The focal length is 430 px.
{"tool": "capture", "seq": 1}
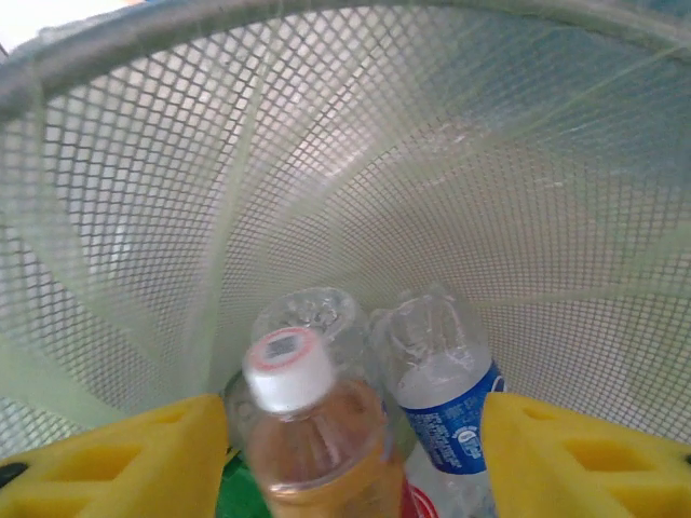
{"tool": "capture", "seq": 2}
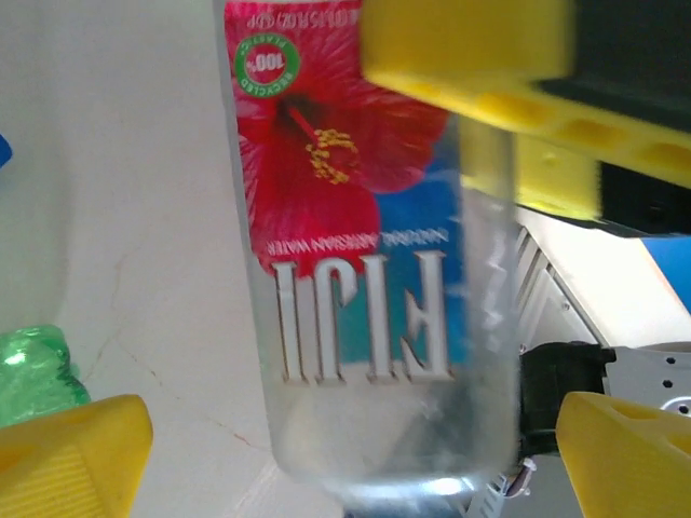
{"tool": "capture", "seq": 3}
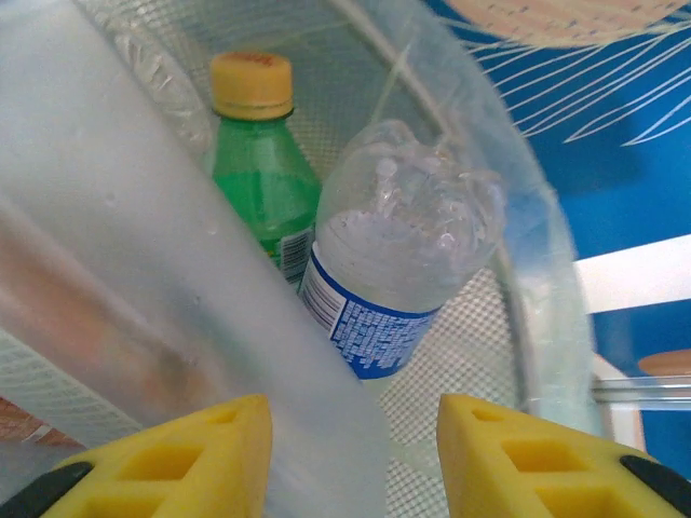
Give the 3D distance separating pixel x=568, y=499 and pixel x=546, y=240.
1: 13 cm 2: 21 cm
1

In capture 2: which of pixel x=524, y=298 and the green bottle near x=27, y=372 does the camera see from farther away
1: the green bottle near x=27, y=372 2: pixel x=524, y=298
2

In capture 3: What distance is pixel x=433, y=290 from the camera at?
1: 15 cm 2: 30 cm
1

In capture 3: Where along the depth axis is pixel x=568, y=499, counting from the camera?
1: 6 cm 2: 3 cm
1

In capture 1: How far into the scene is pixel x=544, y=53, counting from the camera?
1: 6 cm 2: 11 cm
2

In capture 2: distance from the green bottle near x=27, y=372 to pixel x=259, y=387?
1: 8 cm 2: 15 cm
2

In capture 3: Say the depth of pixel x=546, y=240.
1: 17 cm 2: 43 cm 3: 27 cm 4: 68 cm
1

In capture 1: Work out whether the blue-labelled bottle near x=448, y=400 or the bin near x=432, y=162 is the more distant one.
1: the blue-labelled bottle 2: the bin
1

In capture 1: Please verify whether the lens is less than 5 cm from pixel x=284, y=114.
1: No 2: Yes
1

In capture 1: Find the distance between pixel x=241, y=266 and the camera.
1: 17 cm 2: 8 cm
1

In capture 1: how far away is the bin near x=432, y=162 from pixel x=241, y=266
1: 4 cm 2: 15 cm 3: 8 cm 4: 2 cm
3

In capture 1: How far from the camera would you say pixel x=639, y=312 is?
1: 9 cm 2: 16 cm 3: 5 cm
2

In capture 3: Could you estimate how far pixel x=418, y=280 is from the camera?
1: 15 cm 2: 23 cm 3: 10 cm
1

